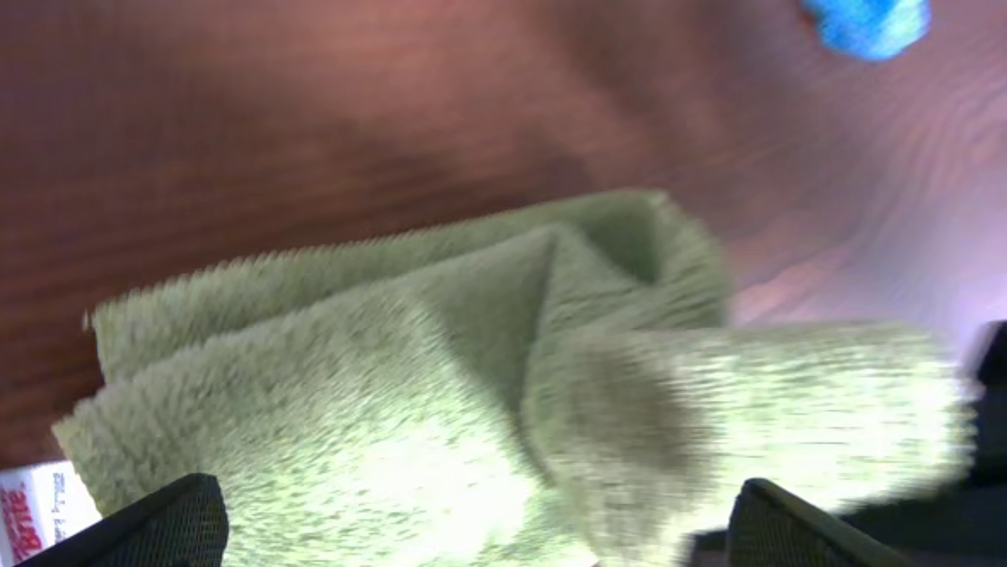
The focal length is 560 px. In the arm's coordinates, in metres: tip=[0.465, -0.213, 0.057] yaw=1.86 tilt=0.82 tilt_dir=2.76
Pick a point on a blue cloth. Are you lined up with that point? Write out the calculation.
Blue cloth: at (871, 28)
Going straight down, the gripper lands at: (358, 471)
Gap right in the picture ≈ 0.295 m
Gap up in the picture ≈ 0.229 m
Picture right, in the arm's axes = (cos(yaw), sin(yaw)) = (cos(1.86), sin(1.86)) = (-0.285, 0.958)
Picture up, in the arm's axes = (-sin(yaw), cos(yaw)) = (-0.958, -0.285)
Move = gap right · picture right + gap up · picture up = 0.295 · (-0.285, 0.958) + 0.229 · (-0.958, -0.285) = (-0.303, 0.217) m
Target = tip + move = (0.465, -0.213) + (-0.303, 0.217) = (0.162, 0.004) m
Distance to move = √((-0.303)² + 0.217²) = 0.373 m
Lined up (within 0.02 m)? 0.373 ≥ 0.02, so no
